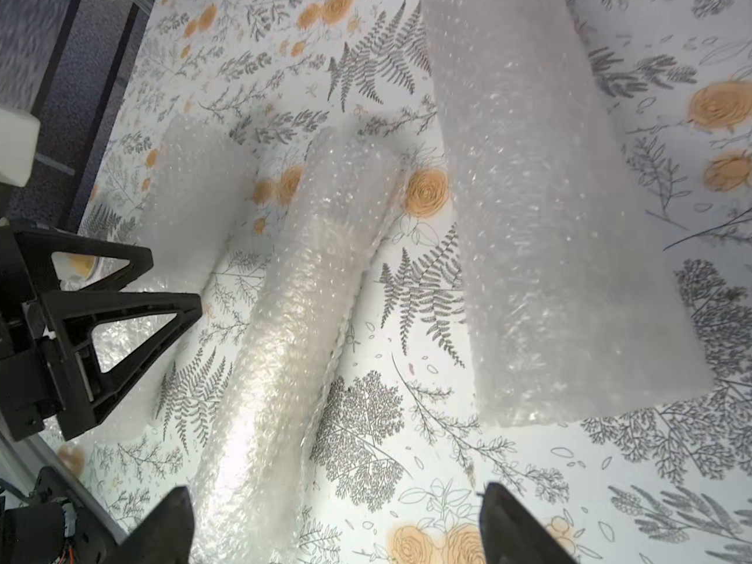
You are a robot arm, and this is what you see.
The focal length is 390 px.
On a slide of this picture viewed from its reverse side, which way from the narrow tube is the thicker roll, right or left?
left
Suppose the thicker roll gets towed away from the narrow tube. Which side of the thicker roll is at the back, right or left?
left
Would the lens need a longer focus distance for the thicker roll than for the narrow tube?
no
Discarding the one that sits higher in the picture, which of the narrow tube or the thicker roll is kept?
the narrow tube
